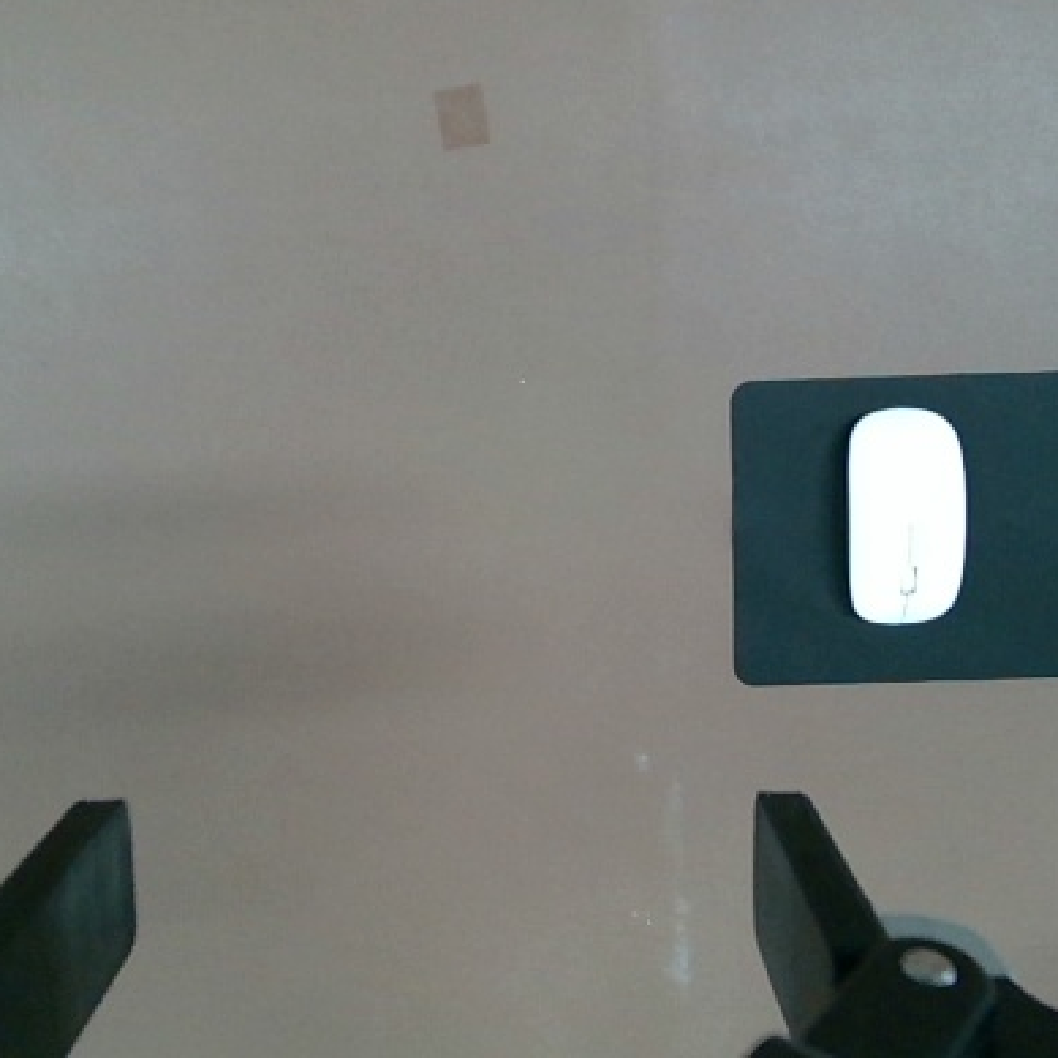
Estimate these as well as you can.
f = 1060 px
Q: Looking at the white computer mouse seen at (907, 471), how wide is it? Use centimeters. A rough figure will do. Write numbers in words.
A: six centimetres
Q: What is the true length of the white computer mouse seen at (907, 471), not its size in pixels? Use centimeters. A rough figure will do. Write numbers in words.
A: eleven centimetres
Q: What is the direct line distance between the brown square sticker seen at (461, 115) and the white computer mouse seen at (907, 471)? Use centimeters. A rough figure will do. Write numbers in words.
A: twenty-nine centimetres
